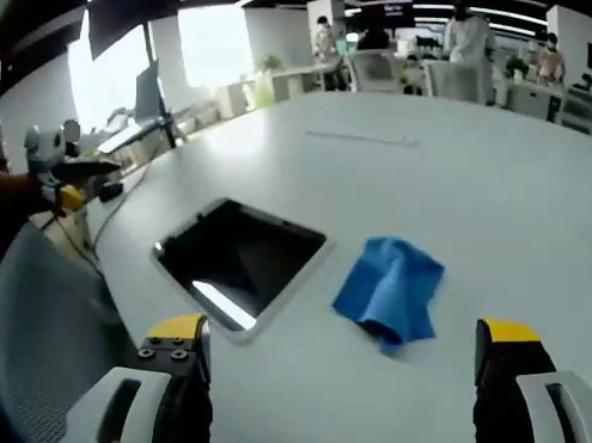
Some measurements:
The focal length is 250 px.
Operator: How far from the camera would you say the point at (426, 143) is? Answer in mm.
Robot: I'd estimate 485 mm.
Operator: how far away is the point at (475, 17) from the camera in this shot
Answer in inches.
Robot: The depth is 47.8 in.
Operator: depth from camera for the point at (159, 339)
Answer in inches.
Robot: Estimated at 3.3 in.
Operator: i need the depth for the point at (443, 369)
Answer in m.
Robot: Approximately 0.150 m.
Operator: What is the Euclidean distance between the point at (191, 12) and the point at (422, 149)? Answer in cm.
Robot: It's about 572.4 cm.
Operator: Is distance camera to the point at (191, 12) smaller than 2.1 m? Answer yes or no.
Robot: no
